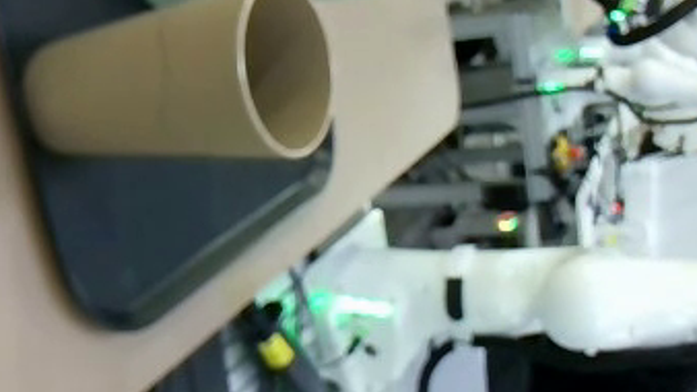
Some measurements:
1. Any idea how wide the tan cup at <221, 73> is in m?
0.071
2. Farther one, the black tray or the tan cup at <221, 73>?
black tray
